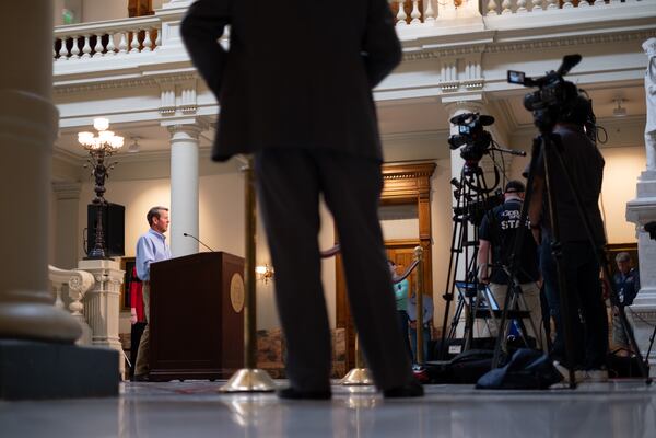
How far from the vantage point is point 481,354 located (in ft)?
18.5

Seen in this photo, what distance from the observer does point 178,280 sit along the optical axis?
8.61 meters

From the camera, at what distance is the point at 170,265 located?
8664 millimetres

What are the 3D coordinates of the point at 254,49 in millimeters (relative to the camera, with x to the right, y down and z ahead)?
(-211, -483, 2834)

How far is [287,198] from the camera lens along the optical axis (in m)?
2.76

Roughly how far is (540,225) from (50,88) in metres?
2.35

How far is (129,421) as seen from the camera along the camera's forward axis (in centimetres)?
211

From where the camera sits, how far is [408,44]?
1326cm

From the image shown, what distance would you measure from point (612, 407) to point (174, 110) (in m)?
12.3

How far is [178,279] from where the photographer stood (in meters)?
8.62

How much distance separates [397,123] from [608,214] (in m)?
3.70

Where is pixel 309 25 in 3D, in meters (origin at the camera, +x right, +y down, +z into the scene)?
(-0.05, -0.55, 2.83)

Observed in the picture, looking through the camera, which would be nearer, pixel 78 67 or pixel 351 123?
pixel 351 123

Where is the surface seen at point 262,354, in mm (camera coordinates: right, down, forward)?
(-1070, 2222, 16312)

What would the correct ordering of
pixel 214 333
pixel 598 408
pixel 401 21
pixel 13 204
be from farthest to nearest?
pixel 401 21 > pixel 214 333 > pixel 13 204 > pixel 598 408

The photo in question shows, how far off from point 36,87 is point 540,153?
83.5 inches

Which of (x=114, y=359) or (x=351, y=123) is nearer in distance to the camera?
(x=351, y=123)

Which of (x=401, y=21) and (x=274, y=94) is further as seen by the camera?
(x=401, y=21)

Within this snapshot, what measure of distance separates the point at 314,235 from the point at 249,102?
422 mm

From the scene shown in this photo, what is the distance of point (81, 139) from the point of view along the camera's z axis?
12984 millimetres

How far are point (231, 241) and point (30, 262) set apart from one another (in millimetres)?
14571

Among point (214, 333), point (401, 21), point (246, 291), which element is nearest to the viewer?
point (246, 291)

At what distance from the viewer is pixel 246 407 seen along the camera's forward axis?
8.42 feet
